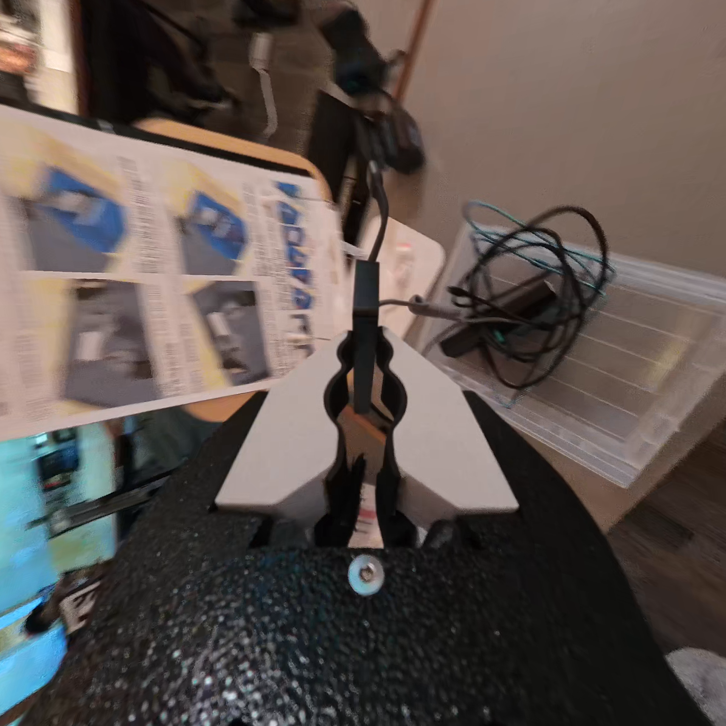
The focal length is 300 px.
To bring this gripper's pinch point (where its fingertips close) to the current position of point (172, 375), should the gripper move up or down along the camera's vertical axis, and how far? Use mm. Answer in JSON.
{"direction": "down", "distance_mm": 29}

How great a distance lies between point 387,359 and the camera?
0.122 m

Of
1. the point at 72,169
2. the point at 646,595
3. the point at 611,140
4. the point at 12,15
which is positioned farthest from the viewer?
the point at 12,15

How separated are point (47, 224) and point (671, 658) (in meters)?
0.860

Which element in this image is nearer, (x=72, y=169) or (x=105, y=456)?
(x=72, y=169)

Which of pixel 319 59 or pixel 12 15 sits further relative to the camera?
pixel 319 59

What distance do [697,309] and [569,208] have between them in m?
0.183

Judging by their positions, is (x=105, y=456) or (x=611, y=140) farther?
(x=105, y=456)

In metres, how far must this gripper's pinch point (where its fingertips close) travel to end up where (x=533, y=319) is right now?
0.361

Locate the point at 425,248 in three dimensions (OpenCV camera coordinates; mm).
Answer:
(107, -196, 525)

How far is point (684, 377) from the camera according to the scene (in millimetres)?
344

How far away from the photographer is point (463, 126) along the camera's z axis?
46.3 centimetres

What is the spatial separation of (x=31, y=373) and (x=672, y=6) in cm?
73.0

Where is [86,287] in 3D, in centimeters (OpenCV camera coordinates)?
(-26.2, -7.1, 28.8)

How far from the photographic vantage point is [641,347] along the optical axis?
37.6 centimetres

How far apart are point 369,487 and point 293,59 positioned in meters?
2.053

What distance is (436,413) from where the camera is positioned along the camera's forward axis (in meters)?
0.087

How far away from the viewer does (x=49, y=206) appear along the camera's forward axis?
27.5 centimetres

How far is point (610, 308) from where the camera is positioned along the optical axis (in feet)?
1.275

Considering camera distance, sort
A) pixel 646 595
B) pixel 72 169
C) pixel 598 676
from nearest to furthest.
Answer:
1. pixel 598 676
2. pixel 72 169
3. pixel 646 595

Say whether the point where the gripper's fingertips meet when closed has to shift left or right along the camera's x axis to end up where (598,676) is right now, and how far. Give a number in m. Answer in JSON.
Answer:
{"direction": "right", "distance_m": 0.031}

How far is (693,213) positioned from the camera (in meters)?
0.335

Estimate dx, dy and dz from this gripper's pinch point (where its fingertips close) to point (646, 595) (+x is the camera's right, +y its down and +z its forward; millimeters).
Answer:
(912, 764, 829)

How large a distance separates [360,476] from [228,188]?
508 mm

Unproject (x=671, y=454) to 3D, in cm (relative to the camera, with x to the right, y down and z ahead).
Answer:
(37.6, 11.1, 37.1)

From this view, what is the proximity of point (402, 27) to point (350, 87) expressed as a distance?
11.4cm

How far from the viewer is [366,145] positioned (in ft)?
1.541
